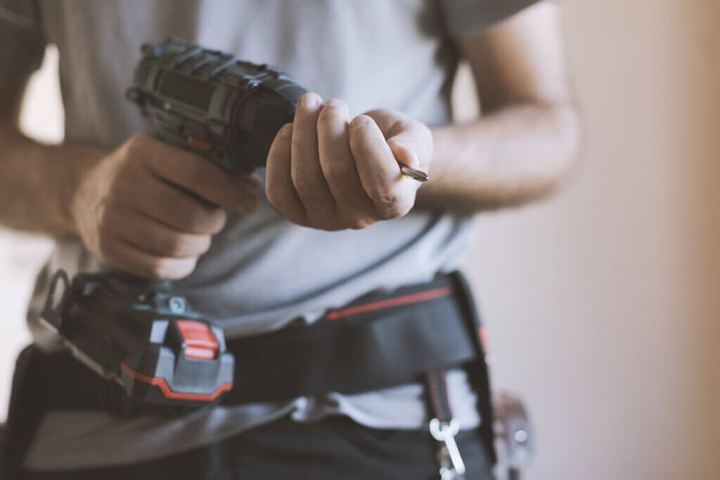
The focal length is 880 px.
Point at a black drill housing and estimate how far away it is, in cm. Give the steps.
Position in the image: (214, 102)
Edges: (135, 72), (281, 126)
Span in pixels = sqrt((281 - 135)**2 + (126 - 72)**2) = 156 px
True span ~ 9.7 cm
Depth = focal length * true span / span in pixels = 880 * 9.7 / 156 = 54.7 cm
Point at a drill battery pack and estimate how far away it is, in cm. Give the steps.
Position in the image: (140, 339)
Edges: (50, 292), (231, 385)
Span in pixels = sqrt((231 - 50)**2 + (385 - 292)**2) = 203 px
True span ~ 12.8 cm
Depth = focal length * true span / span in pixels = 880 * 12.8 / 203 = 55.5 cm
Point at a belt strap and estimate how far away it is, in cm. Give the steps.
Position in the image: (319, 355)
Edges: (13, 394), (477, 333)
Span in pixels = sqrt((477 - 13)**2 + (394 - 333)**2) = 468 px
True span ~ 33.8 cm
Depth = focal length * true span / span in pixels = 880 * 33.8 / 468 = 63.6 cm
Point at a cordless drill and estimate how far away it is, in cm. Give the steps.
Position in the image: (153, 311)
Edges: (127, 392), (226, 55)
Span in pixels = sqrt((226 - 127)**2 + (392 - 55)**2) = 351 px
True span ~ 21.9 cm
Depth = focal length * true span / span in pixels = 880 * 21.9 / 351 = 54.9 cm
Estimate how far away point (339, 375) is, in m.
0.620
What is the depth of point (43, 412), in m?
0.673
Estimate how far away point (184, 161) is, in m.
0.565
